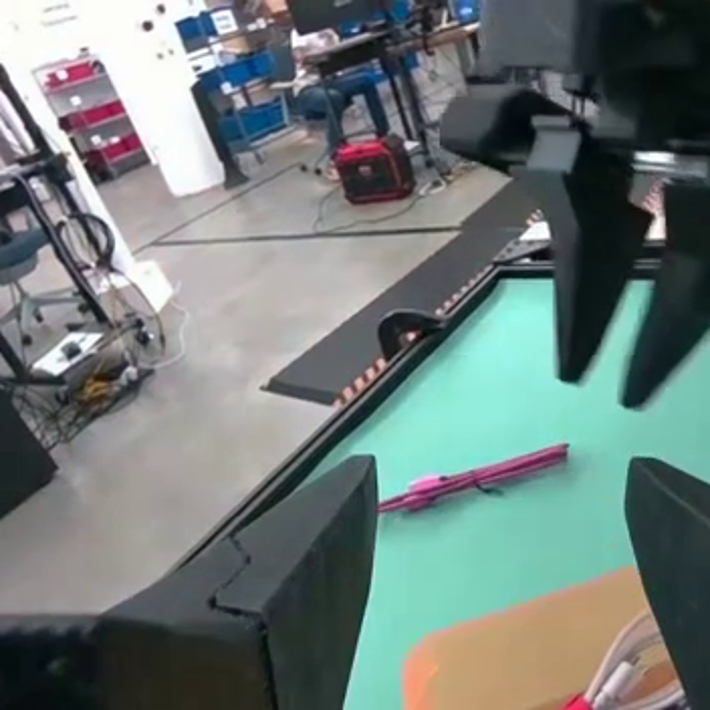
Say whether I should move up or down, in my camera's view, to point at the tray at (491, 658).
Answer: down
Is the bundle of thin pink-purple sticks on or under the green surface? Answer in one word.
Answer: On.
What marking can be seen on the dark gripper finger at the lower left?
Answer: It has a jagged, crack-like line running across it.
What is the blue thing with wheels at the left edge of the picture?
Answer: It looks like an office chair on casters.
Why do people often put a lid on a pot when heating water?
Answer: A lid keeps the heat in, so the water boils sooner.
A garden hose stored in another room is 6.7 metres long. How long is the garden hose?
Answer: The garden hose is 6.7 metres long.
